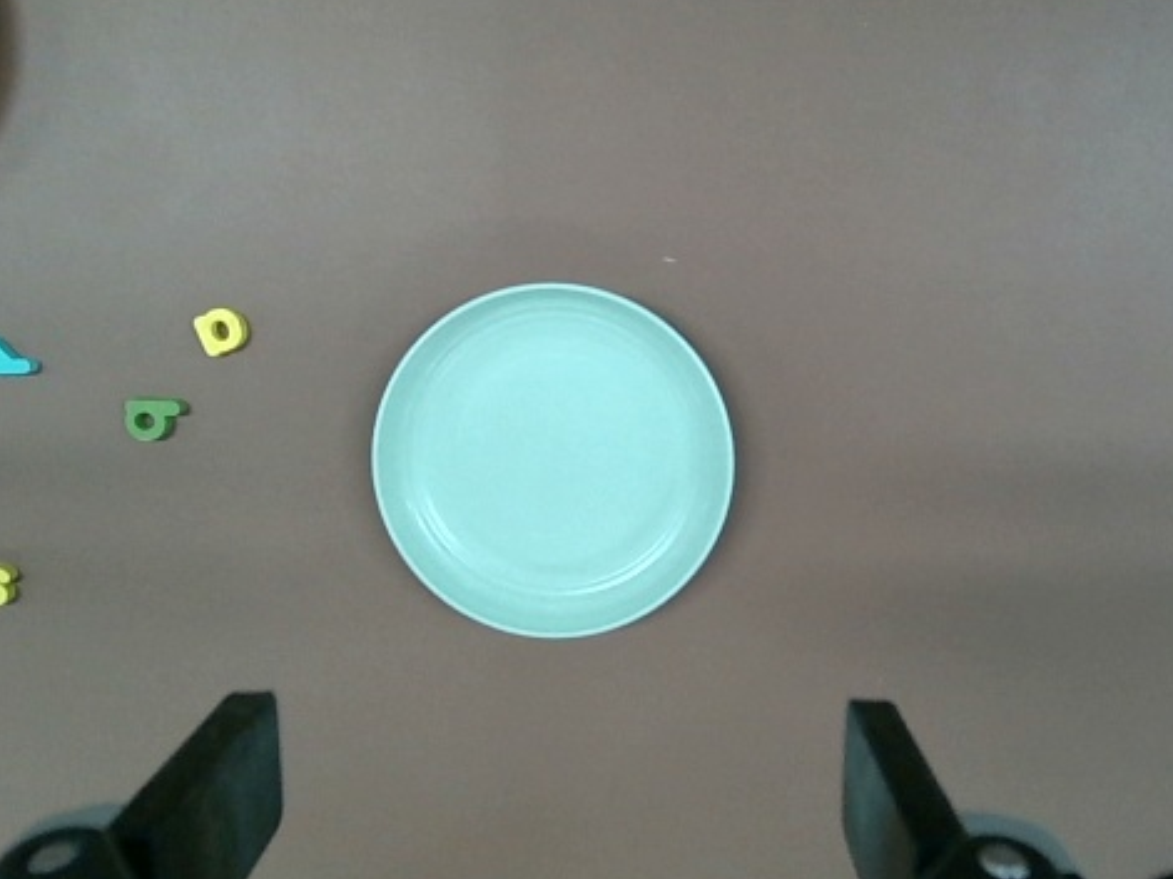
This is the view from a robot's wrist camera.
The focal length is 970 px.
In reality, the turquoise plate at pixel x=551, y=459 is 19.8 centimeters wide.
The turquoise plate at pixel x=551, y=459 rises 1.9 centimeters from the table.
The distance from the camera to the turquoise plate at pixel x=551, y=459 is 54.8 centimeters.
